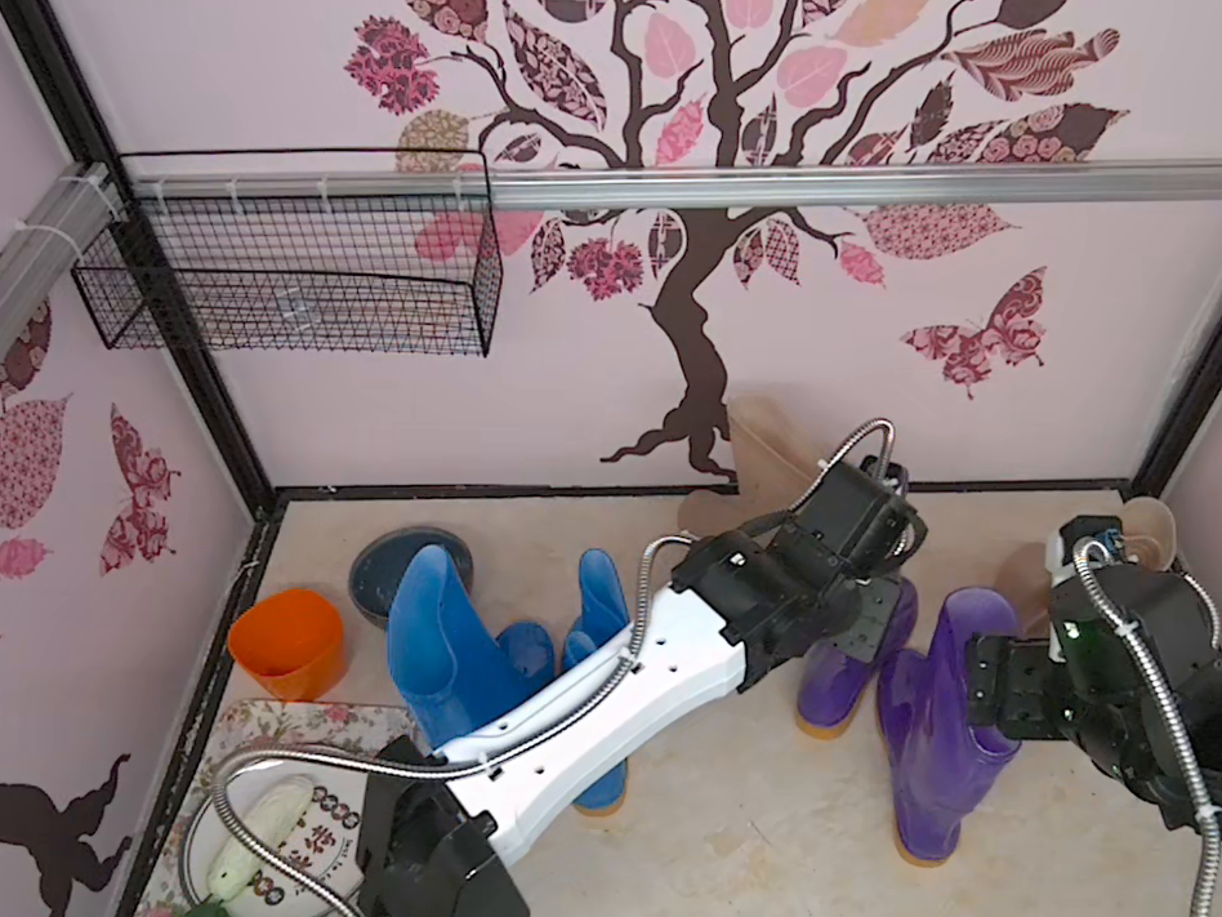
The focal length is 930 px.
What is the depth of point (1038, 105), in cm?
90.8
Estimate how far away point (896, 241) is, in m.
1.030
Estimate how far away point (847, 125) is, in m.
0.922
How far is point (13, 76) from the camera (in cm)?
81.3
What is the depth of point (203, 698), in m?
1.085
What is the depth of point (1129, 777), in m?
0.507
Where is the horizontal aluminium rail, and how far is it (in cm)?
(237, 190), 92.5 cm
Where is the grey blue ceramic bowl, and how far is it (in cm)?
(371, 569), 107.7 cm
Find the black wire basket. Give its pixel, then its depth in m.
(365, 279), 0.815 m
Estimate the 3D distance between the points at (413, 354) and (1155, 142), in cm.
76.8
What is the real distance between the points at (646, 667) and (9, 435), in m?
0.645
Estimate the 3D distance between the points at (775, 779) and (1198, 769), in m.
0.551
